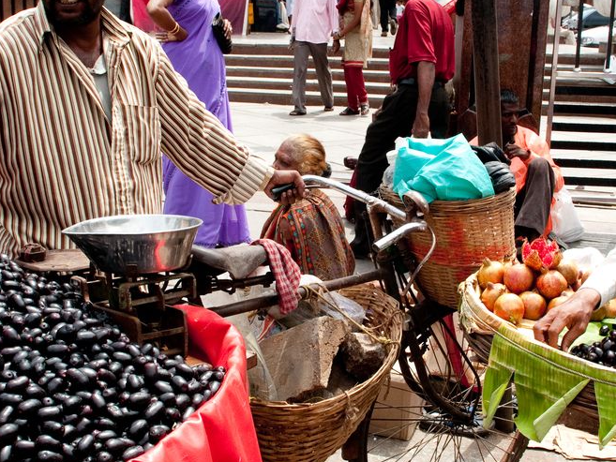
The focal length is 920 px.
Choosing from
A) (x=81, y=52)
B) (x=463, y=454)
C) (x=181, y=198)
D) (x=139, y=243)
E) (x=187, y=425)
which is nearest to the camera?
(x=187, y=425)

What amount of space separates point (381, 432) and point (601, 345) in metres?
1.85

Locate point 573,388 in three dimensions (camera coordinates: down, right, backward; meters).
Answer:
(0.36, 0.60, -2.06)

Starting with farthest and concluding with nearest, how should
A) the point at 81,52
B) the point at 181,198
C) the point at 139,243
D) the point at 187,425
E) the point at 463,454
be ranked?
the point at 181,198, the point at 463,454, the point at 81,52, the point at 139,243, the point at 187,425

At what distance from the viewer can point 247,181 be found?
9.22 feet

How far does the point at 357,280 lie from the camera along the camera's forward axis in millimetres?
2826

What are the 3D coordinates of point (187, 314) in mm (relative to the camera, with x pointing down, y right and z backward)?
(193, -276, -2152)

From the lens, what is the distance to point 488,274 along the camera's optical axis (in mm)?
2725

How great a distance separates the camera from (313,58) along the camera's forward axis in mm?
12181

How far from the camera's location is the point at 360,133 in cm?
1055

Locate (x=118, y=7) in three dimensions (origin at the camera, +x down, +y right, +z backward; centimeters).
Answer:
(-238, -200, -1001)

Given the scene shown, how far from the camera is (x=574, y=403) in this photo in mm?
2082

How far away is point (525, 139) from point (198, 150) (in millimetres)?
2984

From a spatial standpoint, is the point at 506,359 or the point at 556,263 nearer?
the point at 506,359

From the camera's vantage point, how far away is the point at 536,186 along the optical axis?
5174 millimetres

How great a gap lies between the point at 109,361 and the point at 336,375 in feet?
3.02

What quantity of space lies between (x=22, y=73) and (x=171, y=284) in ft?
2.34

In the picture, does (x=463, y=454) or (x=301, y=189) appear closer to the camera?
(x=301, y=189)

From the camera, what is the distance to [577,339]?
243 cm

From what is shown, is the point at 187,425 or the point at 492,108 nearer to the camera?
the point at 187,425

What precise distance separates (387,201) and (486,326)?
81cm

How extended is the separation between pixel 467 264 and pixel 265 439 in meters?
0.98

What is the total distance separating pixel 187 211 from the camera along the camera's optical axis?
5.26 metres
